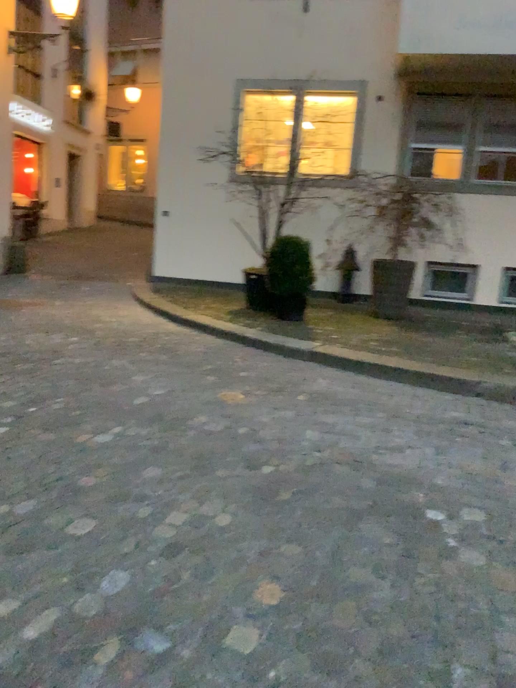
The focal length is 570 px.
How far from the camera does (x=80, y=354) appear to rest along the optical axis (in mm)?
4852

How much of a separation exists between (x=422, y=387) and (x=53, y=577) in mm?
3655

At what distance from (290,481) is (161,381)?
170 cm

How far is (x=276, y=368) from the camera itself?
4.94 metres

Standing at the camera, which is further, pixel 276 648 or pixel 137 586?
pixel 137 586

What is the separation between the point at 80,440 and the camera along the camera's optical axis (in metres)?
3.07

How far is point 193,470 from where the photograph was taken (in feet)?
9.33

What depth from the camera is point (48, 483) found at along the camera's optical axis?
2.58m

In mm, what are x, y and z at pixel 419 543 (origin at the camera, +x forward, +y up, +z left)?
(2357, -855, -672)

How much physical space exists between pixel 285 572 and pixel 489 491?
134 centimetres

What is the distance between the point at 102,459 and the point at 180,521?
0.70m

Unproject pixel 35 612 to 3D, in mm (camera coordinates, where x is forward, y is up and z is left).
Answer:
(1775, -862, 692)

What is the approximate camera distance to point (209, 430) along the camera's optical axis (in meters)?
3.37

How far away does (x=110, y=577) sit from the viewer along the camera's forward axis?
77.4 inches

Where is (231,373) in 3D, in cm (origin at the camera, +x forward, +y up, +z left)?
(462, -30, 21)

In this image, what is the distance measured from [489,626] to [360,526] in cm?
67

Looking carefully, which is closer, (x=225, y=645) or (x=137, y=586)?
(x=225, y=645)

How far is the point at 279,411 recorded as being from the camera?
3801 mm

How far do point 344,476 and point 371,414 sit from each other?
1.07m

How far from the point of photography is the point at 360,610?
191 centimetres
